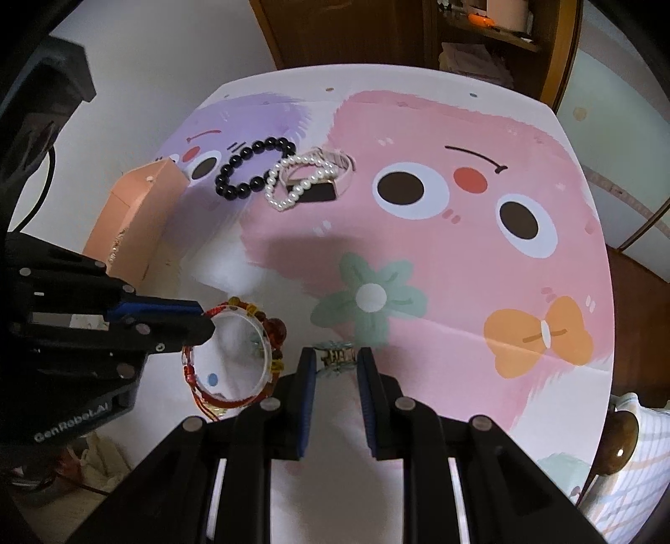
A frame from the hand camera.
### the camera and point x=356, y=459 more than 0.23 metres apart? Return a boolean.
False

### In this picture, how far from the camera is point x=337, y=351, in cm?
12.3

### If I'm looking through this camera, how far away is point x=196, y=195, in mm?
250

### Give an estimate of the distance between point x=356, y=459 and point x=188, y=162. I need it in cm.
39.1

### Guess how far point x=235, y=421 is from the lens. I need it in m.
0.067

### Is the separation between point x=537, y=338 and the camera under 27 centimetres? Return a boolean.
True

